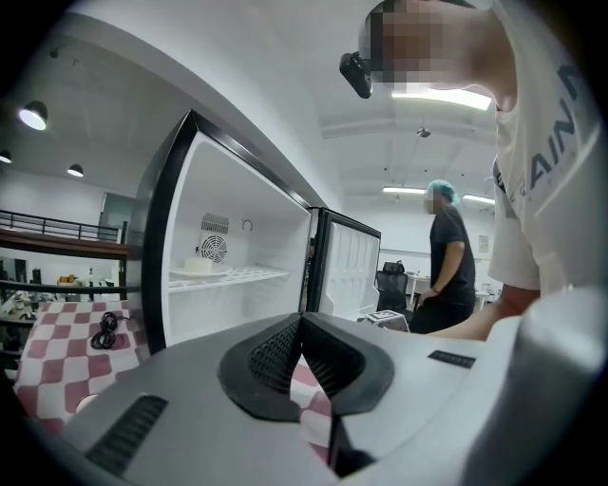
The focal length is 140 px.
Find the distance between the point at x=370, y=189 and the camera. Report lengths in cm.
416.9 centimetres
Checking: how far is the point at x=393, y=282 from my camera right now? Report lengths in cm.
189.2 centimetres
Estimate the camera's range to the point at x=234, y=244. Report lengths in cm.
44.7 centimetres
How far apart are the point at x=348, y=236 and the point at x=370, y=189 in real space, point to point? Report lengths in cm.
450.6 centimetres
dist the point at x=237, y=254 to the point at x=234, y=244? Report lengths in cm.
3.8 centimetres
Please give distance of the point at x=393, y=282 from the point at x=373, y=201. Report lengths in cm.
330.7 centimetres
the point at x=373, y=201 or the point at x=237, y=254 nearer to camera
the point at x=237, y=254
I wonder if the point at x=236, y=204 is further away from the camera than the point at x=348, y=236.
nope
